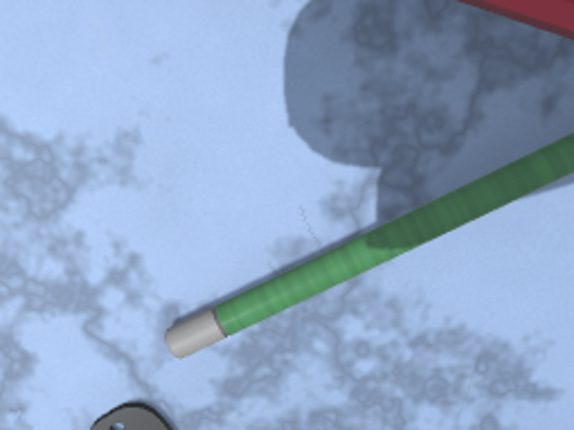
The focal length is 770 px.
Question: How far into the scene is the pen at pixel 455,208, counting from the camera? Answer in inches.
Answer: Approximately 7.1 inches.

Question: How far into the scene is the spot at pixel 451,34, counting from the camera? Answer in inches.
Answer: Approximately 7.0 inches.

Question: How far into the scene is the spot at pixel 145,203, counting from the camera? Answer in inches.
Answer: Approximately 7.2 inches.

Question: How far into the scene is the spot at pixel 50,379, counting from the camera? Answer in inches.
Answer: Approximately 7.6 inches.

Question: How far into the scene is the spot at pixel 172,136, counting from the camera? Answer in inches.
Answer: Approximately 7.0 inches.

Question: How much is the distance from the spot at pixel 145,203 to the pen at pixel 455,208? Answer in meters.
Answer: Approximately 0.072 meters.

